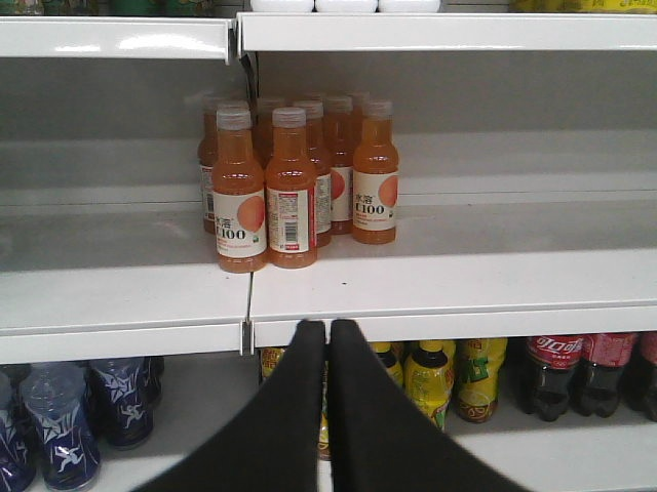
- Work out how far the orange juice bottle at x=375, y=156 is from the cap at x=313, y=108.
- 10.6 centimetres
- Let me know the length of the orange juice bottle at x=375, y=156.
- 19.6 centimetres
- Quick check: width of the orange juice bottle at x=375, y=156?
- 6.0 centimetres
